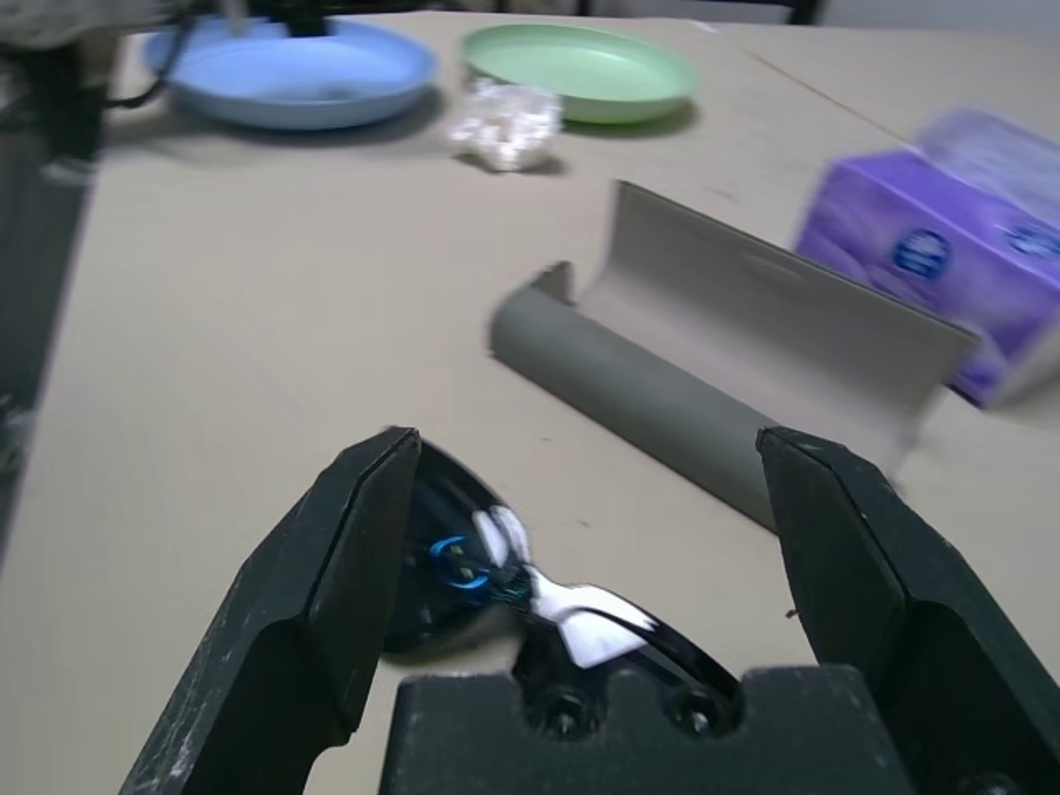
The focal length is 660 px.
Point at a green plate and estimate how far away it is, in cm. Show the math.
Position in the image: (613, 78)
Opposite edges: (464, 55), (691, 92)
Span in the image = √((691 - 464)² + (92 - 55)²) = 230 px
True span ≈ 18.0 cm
Distance from the camera = focal length · true span / span in the image = 660 · 18.0 / 230 = 51.7 cm
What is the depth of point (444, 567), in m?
0.18
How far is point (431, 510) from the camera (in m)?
0.19
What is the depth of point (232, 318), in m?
0.26
